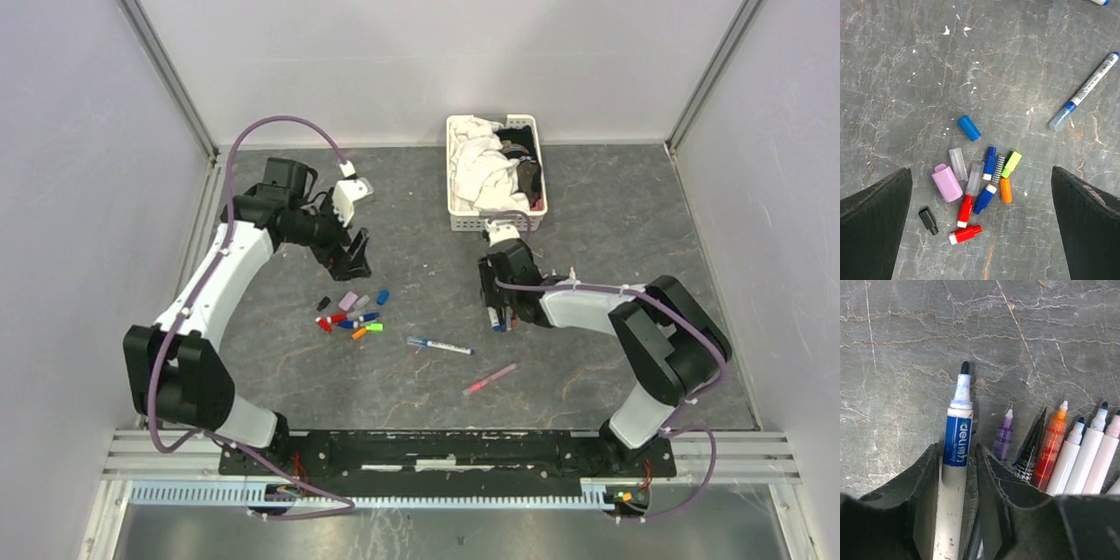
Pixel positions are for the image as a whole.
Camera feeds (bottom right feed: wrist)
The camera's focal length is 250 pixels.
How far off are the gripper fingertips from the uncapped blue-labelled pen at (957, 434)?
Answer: about 14 millimetres
